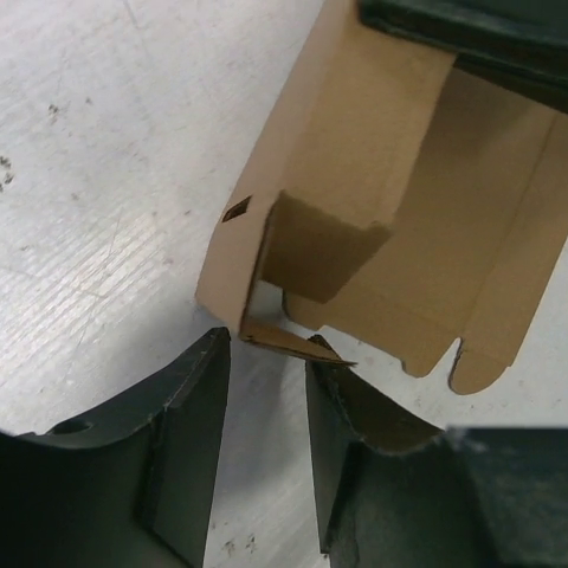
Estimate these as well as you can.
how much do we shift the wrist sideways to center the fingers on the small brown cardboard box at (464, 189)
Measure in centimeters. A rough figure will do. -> 8 centimeters right, roughly.
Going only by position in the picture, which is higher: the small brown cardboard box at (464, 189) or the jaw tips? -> The small brown cardboard box at (464, 189) is higher in the picture.
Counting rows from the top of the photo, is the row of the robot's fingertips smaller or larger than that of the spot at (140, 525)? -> The row number is smaller for the robot's fingertips.
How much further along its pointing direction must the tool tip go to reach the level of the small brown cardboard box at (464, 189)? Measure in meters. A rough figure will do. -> Estimated 0.07 meters.
